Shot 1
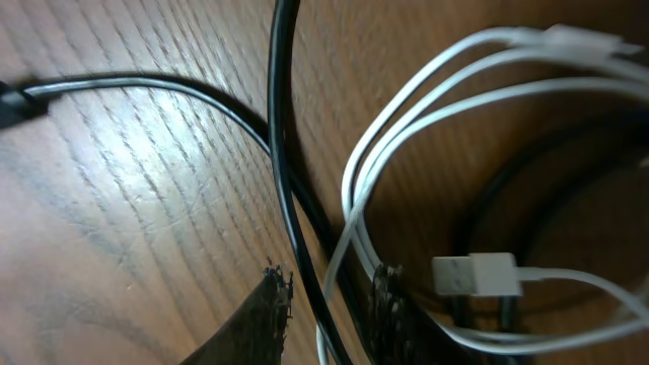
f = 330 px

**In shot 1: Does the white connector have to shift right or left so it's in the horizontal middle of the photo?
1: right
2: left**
2: left

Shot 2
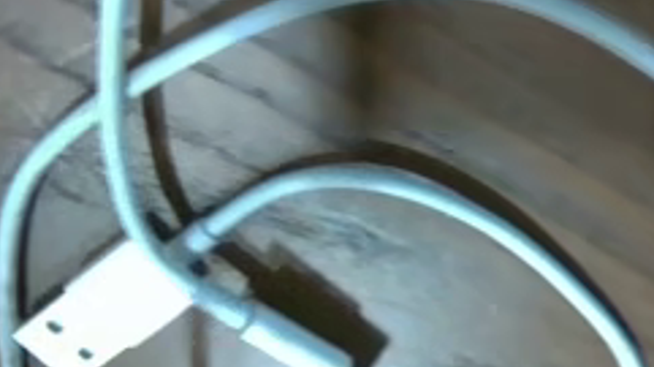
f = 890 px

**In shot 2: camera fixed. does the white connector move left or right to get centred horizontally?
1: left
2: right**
2: right

